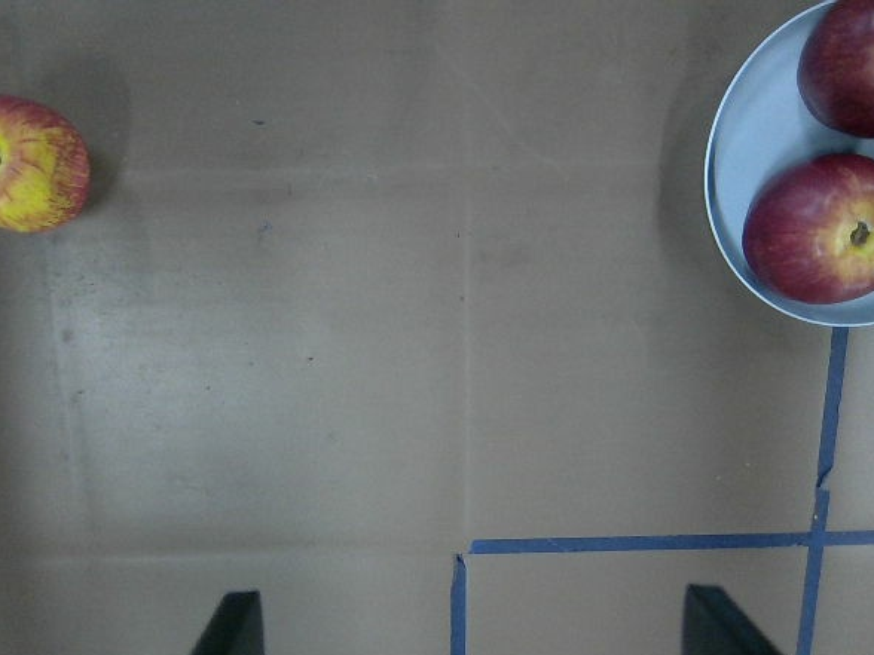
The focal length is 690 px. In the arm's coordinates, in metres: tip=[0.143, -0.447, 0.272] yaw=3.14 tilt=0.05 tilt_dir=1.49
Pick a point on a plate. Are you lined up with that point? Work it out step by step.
Plate: pixel (766, 132)
Where the gripper would land: (440, 388)
Gap right in the image ≈ 0.190 m
Gap up in the image ≈ 0.148 m
Image right, in the arm's axes = (cos(yaw), sin(yaw)) = (cos(3.14), sin(3.14)) = (-1.000, 0.002)
Image up, in the arm's axes = (-sin(yaw), cos(yaw)) = (-0.002, -1.000)
Move = gap right * image right + gap up * image up = 0.190 * (-1.000, 0.002) + 0.148 * (-0.002, -1.000) = (-0.190, -0.148) m
Target = tip + move = (0.143, -0.447) + (-0.190, -0.148) = (-0.047, -0.595) m
Length of the move = sqrt((-0.190)^2 + (-0.148)^2) = 0.241 m
Lined up (within 0.02 m)? 0.241 >= 0.02, so no
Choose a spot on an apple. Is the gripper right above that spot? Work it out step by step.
Apple: pixel (17, 171)
Where the gripper would land: (440, 388)
Gap right in the image ≈ -0.210 m
Gap up in the image ≈ 0.128 m
Image right, in the arm's axes = (cos(yaw), sin(yaw)) = (cos(3.14), sin(3.14)) = (-1.000, 0.002)
Image up, in the arm's axes = (-sin(yaw), cos(yaw)) = (-0.002, -1.000)
Move = gap right * image right + gap up * image up = -0.210 * (-1.000, 0.002) + 0.128 * (-0.002, -1.000) = (0.210, -0.128) m
Target = tip + move = (0.143, -0.447) + (0.210, -0.128) = (0.353, -0.575) m
Length of the move = sqrt(0.210^2 + (-0.128)^2) = 0.246 m
Lined up (within 0.02 m)? 0.246 >= 0.02, so no
